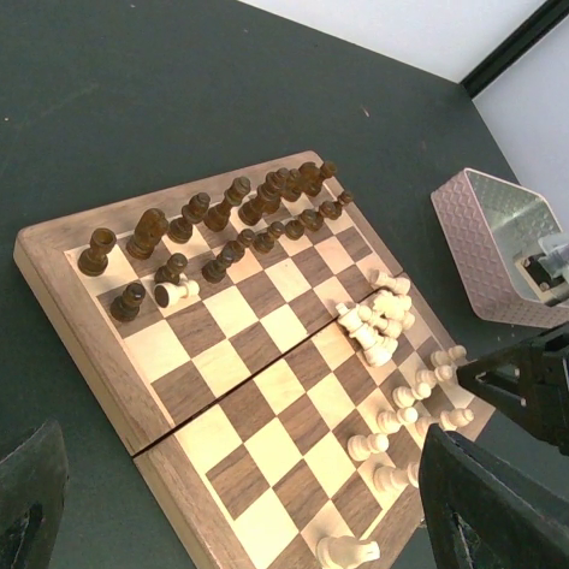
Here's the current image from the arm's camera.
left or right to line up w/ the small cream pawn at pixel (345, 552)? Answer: Easy: right.
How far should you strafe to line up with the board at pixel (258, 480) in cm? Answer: Maybe 0.6 cm to the right.
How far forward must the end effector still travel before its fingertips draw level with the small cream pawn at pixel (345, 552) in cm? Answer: The small cream pawn at pixel (345, 552): 9.5 cm.
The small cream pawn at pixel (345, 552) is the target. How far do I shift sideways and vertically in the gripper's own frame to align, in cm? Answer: Move 5.3 cm to the right and 16.3 cm down.
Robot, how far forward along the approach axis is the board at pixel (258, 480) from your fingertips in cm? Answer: 12.5 cm ahead.
